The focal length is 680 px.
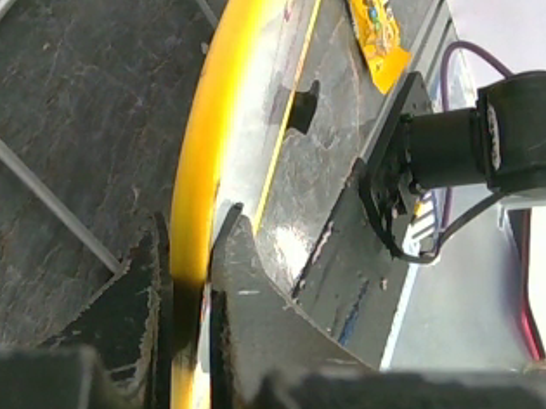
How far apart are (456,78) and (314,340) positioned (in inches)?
30.11

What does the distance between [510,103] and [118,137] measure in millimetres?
336

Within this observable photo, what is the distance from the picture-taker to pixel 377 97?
1.860ft

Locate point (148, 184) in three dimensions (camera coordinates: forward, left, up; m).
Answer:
(0.297, 0.055, 0.009)

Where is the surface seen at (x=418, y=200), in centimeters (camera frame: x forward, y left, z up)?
(58.4, -12.0, 0.5)

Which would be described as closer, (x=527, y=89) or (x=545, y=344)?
(x=527, y=89)

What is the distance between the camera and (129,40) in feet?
0.960

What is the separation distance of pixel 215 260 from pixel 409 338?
0.475 meters

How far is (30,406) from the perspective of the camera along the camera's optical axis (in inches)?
1.28

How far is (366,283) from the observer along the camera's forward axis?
496 millimetres

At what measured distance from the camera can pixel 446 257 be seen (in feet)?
2.219

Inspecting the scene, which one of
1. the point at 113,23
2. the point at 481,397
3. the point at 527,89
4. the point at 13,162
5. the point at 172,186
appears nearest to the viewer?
the point at 481,397

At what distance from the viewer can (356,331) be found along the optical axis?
0.471 meters

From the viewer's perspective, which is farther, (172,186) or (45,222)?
(172,186)

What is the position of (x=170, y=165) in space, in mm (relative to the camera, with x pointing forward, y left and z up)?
(313, 48, 18)

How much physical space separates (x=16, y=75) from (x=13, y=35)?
0.049 feet

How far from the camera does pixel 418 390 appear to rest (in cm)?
3.5

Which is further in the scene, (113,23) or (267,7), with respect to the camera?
(113,23)

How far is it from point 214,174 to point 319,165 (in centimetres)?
36.3

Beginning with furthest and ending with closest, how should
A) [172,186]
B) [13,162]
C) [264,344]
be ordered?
1. [172,186]
2. [13,162]
3. [264,344]

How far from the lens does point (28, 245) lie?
235 mm

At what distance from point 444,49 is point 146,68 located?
1.804ft

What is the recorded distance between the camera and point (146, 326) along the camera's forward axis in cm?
8.7
